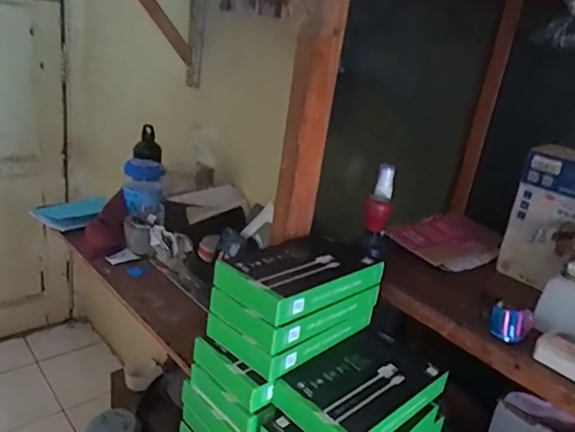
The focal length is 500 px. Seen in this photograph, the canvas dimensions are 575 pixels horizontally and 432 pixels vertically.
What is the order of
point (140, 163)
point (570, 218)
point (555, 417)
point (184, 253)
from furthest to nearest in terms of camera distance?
point (140, 163) → point (184, 253) → point (555, 417) → point (570, 218)

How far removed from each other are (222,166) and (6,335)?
1097mm

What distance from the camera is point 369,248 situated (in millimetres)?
574

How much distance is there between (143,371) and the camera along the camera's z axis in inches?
57.55

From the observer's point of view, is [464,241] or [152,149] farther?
[152,149]

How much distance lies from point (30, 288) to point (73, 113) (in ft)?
2.956

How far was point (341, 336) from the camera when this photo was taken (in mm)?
504

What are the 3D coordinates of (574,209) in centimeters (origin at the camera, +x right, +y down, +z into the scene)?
(31.1, -0.7, 53.8)

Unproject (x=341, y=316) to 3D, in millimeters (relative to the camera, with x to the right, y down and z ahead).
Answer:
(54, 100, 492)

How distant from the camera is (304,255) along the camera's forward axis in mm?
511

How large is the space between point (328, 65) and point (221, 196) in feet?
2.084

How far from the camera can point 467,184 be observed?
0.744m

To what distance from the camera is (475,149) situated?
0.730m

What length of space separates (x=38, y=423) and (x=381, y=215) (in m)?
1.444

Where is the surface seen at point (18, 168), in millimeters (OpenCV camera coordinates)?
(-844, -150, 1555)

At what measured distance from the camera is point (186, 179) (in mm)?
1175

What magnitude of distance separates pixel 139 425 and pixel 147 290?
0.632 m

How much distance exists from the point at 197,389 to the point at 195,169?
768 mm

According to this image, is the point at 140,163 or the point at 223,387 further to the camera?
the point at 140,163

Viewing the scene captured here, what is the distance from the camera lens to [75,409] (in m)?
1.618

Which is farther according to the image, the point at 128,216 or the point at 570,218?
the point at 128,216

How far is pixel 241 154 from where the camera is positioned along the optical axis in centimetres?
121.5

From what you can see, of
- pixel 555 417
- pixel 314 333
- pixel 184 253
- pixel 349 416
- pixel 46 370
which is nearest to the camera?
pixel 349 416
